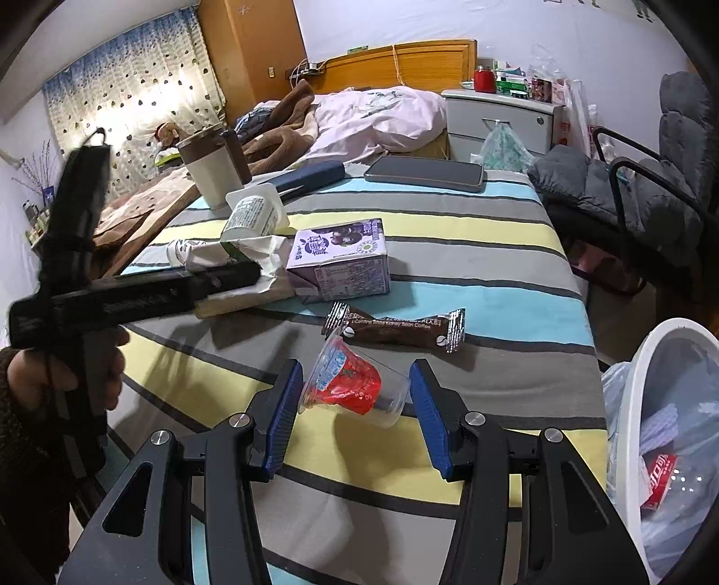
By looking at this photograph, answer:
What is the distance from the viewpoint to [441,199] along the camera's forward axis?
11.37 inches

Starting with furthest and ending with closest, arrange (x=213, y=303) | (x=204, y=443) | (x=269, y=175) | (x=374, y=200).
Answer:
(x=269, y=175) > (x=374, y=200) > (x=213, y=303) > (x=204, y=443)

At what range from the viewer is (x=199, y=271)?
0.476ft

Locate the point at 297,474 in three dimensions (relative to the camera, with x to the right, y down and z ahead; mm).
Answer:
(-29, 91, 121)

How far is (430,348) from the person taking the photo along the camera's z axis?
15.7cm

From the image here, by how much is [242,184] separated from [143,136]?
7.913 ft

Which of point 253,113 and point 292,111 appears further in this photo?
point 292,111

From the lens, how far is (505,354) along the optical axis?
14.7cm

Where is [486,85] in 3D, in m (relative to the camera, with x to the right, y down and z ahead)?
(0.446, -0.704, 0.633)

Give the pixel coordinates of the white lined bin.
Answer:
(651, 405)

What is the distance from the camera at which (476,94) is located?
2.139 feet

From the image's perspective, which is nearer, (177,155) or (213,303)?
(213,303)

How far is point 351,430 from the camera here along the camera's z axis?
0.444ft

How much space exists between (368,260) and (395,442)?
113 mm

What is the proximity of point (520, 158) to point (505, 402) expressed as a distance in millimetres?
830

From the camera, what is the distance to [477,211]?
0.854ft

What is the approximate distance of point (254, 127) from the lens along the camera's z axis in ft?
3.541

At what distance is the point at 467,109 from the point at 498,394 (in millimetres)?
931
